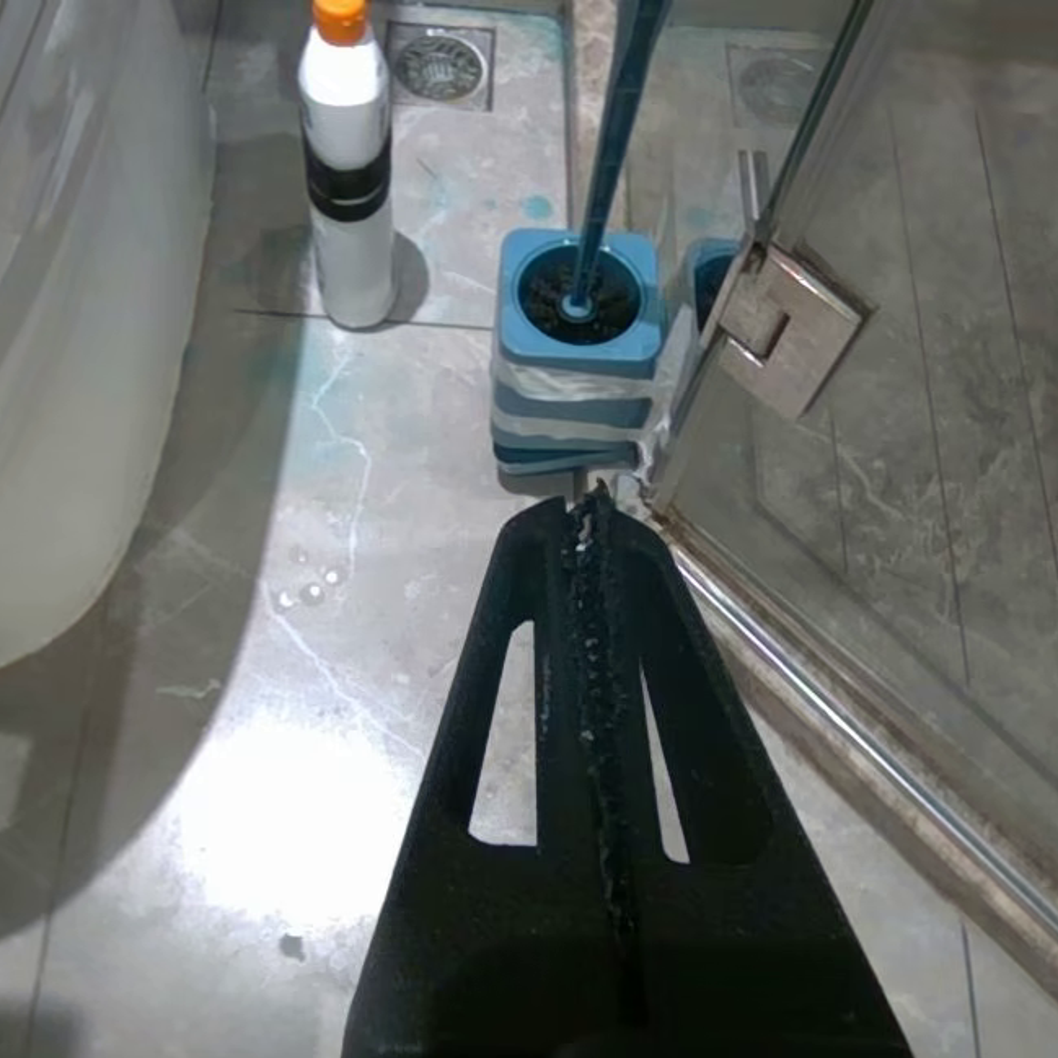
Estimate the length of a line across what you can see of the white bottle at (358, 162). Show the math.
Actual span ≈ 5.4 cm
Opposite edges: (306, 164), (389, 162)
Span in the image = sqrt((389 - 306)^2 + (164 - 162)^2) = 83 px
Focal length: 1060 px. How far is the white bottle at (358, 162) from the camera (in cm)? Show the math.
Depth = focal length * actual span / span in the image = 1060 * 5.4 / 83 = 69.0 cm
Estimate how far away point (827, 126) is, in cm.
43.5
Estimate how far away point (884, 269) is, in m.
0.466
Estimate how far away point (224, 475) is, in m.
0.783
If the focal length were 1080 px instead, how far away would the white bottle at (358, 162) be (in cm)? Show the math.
Depth = focal length * actual span / span in the image = 1080 * 5.4 / 83 = 70.3 cm
